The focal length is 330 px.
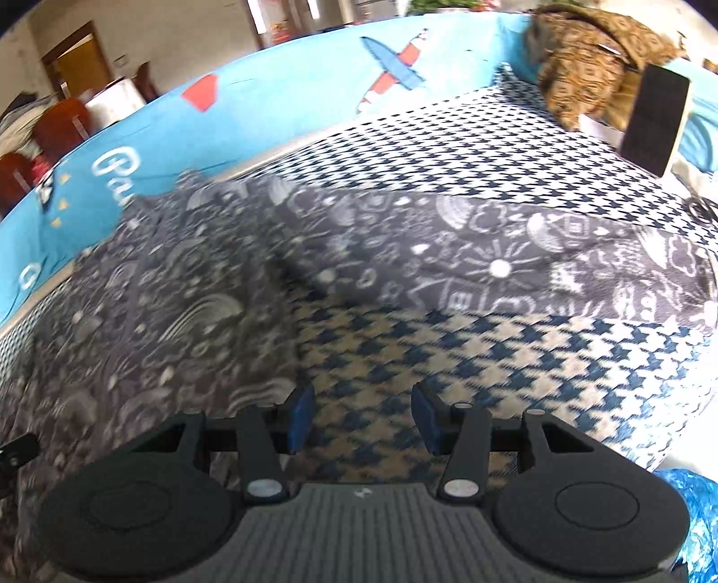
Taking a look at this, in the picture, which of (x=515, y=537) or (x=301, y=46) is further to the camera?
(x=301, y=46)

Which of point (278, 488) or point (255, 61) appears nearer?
point (278, 488)

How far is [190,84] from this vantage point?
0.380m

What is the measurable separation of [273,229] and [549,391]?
0.270 metres

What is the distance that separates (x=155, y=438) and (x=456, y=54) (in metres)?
0.654

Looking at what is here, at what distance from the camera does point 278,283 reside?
0.238 metres

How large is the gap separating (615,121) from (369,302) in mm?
475

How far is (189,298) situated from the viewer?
0.278 meters

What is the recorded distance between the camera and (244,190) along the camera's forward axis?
1.170 feet

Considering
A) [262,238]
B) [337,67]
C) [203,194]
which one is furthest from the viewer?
[337,67]

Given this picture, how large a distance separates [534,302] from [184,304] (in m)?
0.284

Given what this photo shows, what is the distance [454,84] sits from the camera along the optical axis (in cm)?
47.2

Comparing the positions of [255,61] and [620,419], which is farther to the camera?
[255,61]

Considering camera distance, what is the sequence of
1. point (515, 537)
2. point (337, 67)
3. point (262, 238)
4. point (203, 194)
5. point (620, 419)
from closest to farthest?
point (515, 537) < point (620, 419) < point (262, 238) < point (203, 194) < point (337, 67)

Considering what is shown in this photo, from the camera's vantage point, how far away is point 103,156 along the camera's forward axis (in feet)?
1.219

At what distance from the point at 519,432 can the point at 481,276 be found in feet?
0.527

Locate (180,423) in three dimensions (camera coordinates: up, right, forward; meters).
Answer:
(-0.030, -0.049, 0.078)

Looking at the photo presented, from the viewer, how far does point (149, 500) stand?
0.152 ft

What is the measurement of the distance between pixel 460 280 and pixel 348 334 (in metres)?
0.084

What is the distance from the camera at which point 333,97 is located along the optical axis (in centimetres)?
44.4

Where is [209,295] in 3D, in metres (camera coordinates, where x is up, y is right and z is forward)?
(0.015, -0.135, 0.275)

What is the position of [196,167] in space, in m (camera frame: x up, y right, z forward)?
(0.221, -0.254, 0.435)

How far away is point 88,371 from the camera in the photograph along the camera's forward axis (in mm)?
259
